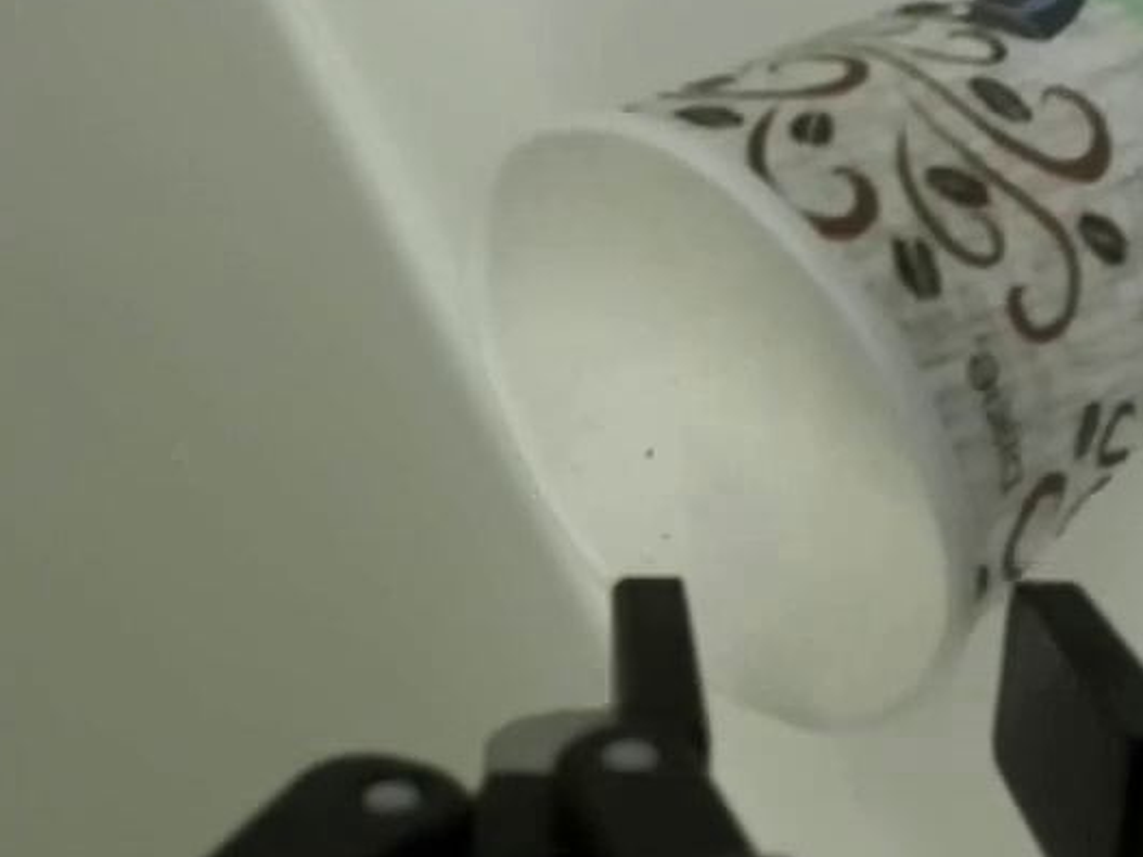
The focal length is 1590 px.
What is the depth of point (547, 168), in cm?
18.5
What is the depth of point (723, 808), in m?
0.117
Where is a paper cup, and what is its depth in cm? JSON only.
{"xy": [888, 265], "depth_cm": 16.9}
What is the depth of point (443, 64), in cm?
41.0
